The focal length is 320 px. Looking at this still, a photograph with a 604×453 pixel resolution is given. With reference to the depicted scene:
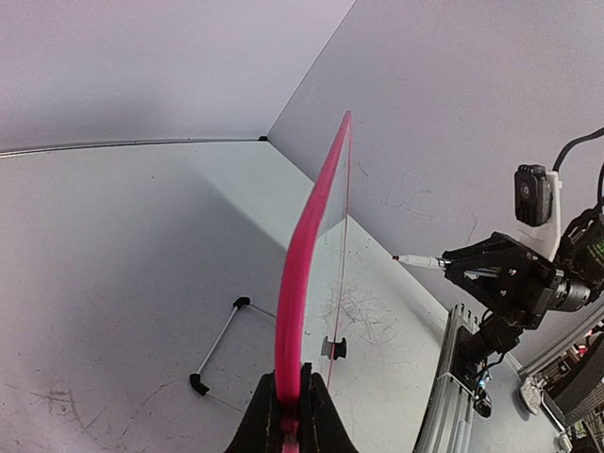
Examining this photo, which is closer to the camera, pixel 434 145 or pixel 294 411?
pixel 294 411

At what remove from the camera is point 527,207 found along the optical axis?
246 millimetres

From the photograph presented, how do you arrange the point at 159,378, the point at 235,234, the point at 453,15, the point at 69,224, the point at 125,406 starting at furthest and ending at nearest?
the point at 453,15, the point at 235,234, the point at 69,224, the point at 159,378, the point at 125,406

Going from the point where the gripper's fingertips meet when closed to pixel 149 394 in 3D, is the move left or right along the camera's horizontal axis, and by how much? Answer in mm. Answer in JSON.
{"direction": "left", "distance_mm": 143}

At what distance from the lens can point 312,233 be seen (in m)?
0.082

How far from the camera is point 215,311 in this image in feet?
1.291

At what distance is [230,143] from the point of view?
791mm

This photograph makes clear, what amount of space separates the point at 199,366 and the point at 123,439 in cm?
12.2

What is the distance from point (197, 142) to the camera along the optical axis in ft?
2.315

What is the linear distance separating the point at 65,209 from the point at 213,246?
0.232m

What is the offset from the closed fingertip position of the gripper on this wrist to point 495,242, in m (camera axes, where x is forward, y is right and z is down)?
(0.175, 0.195, -0.031)

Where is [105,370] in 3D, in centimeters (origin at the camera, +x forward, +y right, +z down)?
(25.6, -18.6, 14.8)

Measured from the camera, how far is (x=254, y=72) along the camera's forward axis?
2.345 feet

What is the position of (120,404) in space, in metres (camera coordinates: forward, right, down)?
(0.239, -0.164, 0.174)

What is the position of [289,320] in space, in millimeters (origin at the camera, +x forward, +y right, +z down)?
(70, -1, 22)

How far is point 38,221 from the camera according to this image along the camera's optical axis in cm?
32.4

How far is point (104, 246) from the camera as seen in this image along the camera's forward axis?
365 millimetres

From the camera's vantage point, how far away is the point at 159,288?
370 mm

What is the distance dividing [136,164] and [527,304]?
0.600 m

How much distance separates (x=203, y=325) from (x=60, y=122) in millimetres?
413

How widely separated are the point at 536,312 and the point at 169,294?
402 millimetres

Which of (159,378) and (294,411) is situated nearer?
(294,411)

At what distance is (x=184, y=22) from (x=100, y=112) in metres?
0.221

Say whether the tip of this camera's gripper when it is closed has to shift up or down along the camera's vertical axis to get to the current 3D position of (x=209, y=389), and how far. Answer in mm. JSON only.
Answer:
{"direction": "down", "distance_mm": 130}

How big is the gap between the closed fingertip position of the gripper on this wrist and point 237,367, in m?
0.288

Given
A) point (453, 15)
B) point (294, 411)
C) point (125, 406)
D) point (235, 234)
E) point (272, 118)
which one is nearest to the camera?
point (294, 411)

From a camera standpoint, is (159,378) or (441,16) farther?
(441,16)
